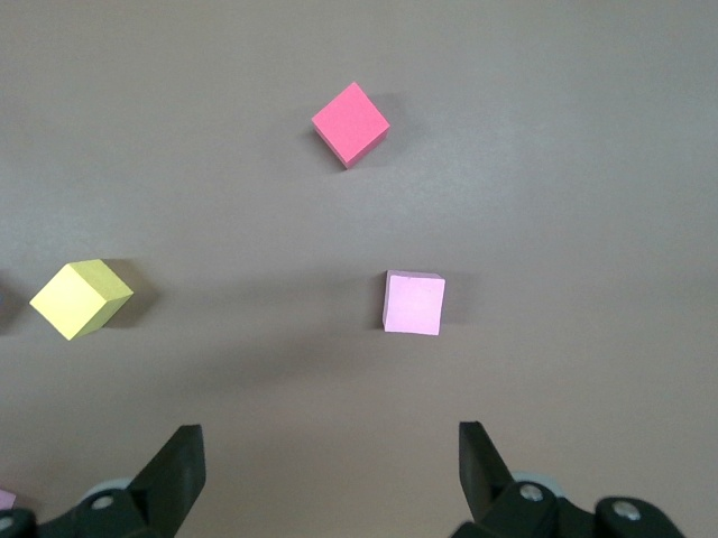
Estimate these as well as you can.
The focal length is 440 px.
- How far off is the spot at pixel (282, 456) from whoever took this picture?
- approx. 56 centimeters
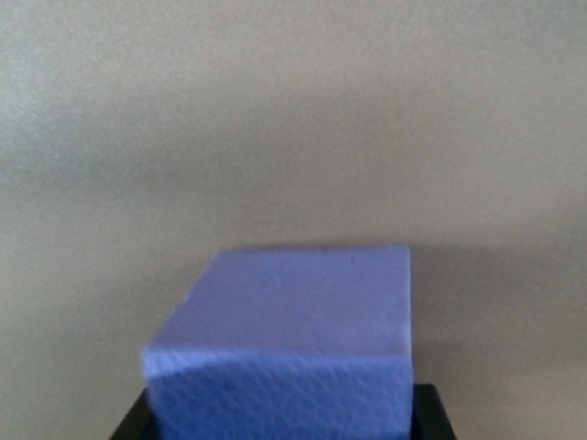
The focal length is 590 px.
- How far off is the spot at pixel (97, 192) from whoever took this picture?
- approx. 19 centimeters
